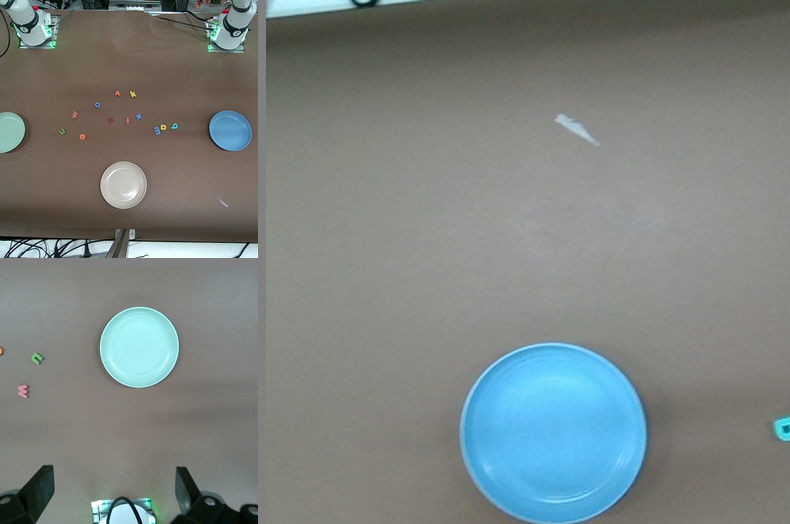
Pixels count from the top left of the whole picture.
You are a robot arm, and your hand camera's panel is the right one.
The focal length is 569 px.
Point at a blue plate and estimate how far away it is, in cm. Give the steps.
Position in the image: (553, 435)
Edge pixels: (459, 434), (647, 434)
Size in pixels = 647 − 459 = 188 px
Real size ≈ 19.9 cm
Distance = focal length × real size ÷ size in pixels = 569 × 19.9 ÷ 188 = 60.2 cm
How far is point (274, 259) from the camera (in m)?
0.625
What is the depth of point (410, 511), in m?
0.638
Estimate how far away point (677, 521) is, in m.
0.630
